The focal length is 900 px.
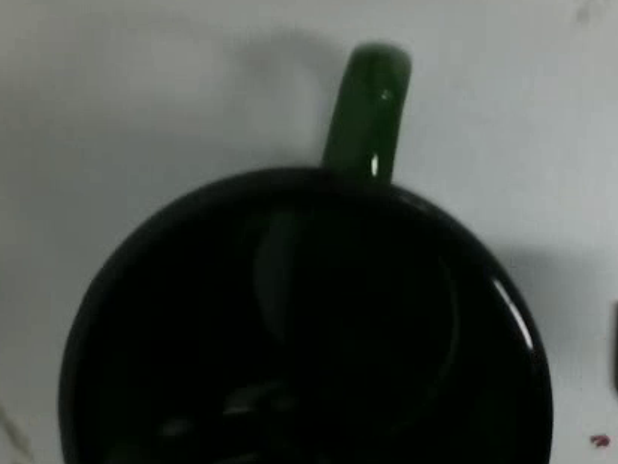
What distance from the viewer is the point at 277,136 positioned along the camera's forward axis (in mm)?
211

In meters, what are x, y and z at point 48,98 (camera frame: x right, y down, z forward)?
(-0.061, -0.031, 0.213)

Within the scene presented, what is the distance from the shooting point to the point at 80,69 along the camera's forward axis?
8.35 inches

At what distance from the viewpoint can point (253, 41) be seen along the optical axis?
20.9 cm

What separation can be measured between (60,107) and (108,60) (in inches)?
0.62

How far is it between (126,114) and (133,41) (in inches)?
0.66

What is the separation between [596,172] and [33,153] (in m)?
0.13

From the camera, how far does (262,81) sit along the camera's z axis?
0.21m

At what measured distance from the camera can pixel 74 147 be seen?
0.21 m

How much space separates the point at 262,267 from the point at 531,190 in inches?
2.57

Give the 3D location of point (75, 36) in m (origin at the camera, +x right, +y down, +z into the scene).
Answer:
(-0.054, -0.045, 0.211)

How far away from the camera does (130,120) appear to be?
0.699 ft

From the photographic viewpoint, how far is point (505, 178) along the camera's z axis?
0.21 meters

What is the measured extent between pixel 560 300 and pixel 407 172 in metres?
0.05

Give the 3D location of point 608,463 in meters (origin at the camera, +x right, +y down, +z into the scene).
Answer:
(0.072, 0.055, 0.217)

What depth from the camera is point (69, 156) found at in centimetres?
21.5

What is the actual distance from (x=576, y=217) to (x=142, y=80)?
0.10m

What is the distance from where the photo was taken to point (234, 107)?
211 mm
